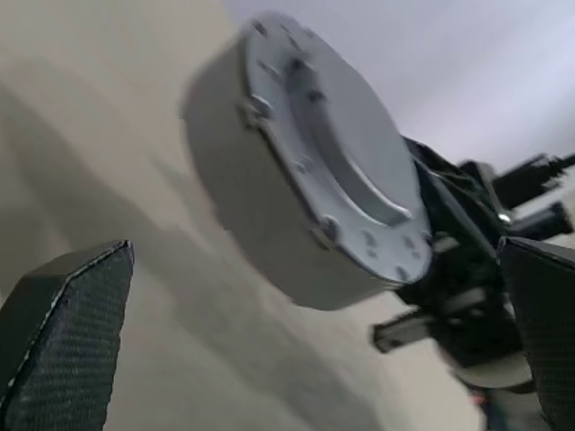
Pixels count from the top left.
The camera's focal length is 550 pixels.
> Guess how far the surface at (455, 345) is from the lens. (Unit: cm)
22.7 centimetres.
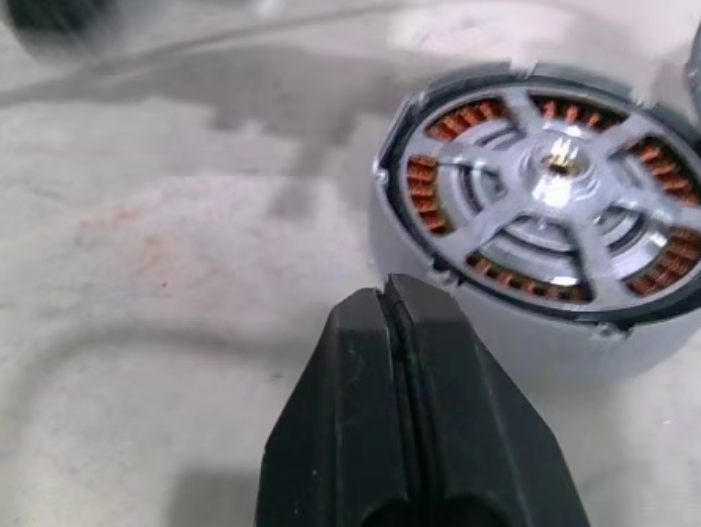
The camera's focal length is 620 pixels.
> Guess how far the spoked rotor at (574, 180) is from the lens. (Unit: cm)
15.2 centimetres.
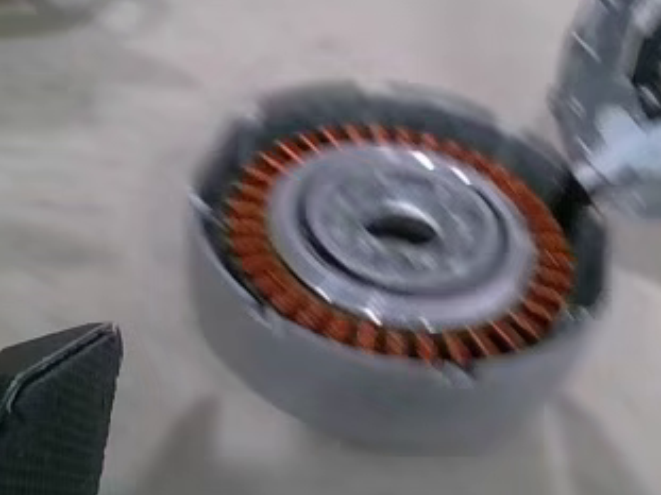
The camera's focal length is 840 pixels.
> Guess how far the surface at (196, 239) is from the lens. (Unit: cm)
16.9 centimetres.
